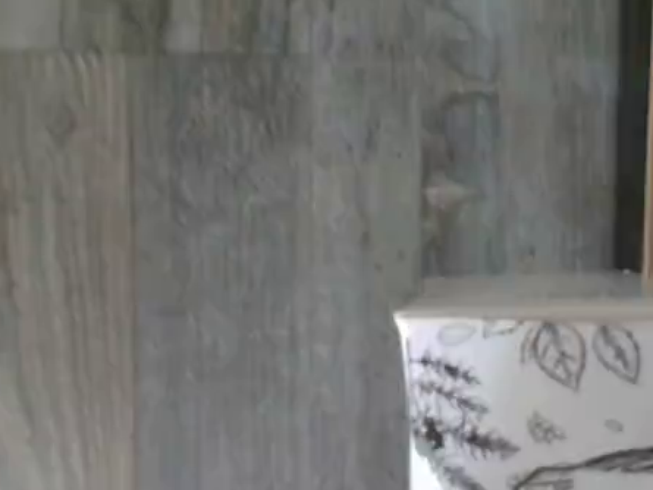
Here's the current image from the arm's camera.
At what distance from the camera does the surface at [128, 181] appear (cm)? Around 44 centimetres.
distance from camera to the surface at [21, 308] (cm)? I'd estimate 45 centimetres.
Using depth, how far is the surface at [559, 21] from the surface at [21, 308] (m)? Somewhere around 0.30 metres.
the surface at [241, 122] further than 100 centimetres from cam No.
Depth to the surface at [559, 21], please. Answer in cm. Depth: 42 centimetres.
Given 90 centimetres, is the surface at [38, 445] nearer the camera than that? Yes.
